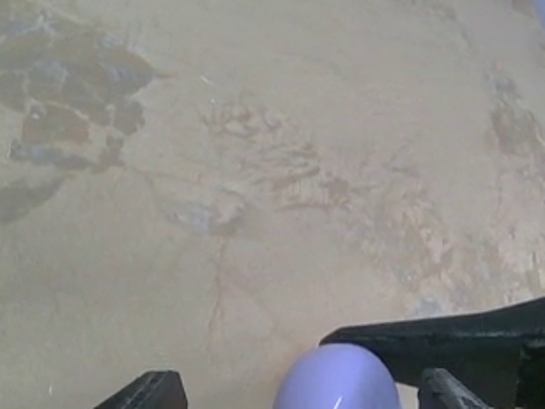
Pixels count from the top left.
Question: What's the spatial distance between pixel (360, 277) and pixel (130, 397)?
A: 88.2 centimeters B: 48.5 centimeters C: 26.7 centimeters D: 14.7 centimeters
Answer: C

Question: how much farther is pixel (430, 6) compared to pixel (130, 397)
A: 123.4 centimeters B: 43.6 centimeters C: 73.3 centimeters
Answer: B

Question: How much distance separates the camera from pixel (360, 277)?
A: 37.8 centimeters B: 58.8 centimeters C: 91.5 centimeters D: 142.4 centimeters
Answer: A

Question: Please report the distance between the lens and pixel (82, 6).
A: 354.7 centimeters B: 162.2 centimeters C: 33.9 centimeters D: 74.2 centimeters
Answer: C

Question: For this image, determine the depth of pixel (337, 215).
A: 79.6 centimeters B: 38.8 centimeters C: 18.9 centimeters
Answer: B

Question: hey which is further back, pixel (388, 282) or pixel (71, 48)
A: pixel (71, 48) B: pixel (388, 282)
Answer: B

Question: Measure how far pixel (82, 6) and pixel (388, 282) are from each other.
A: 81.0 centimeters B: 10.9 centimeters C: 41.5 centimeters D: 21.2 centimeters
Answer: D

